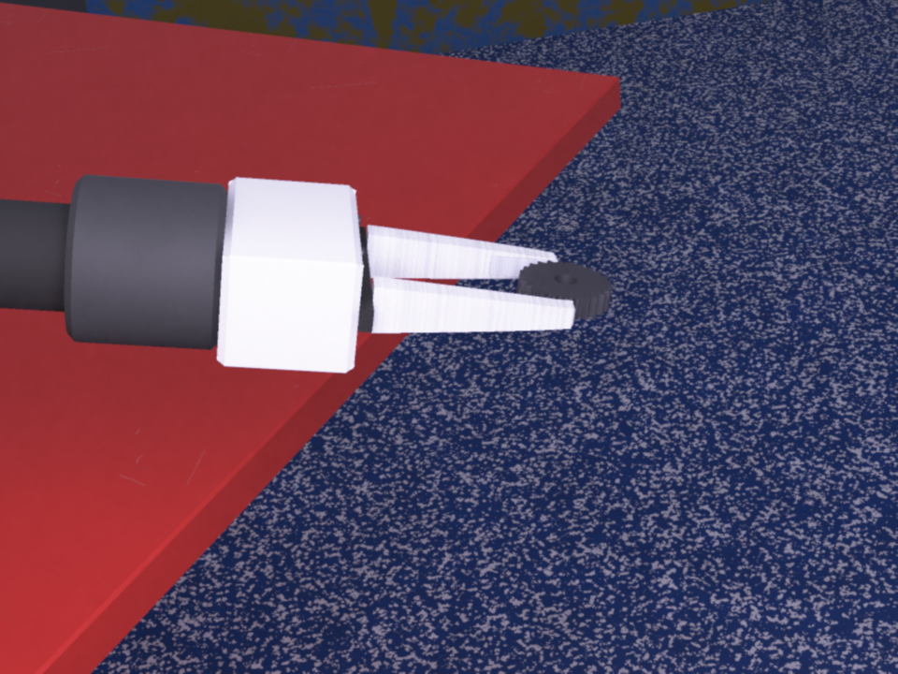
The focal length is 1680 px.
Tell me the distance between the camera and the gear at pixel <567, 285>. Give it in centimeters. Round it.
72 cm
Are the camera and point <121, 334> more than 100 cm apart? Return a boolean.
false
How big is the depth gap between point <831, 205> and point <458, 122> in centimeters? Round it.
138 cm
Between point <121, 334> and the gear at pixel <567, 285>, how far is it in centimeters? Round it.
19 cm
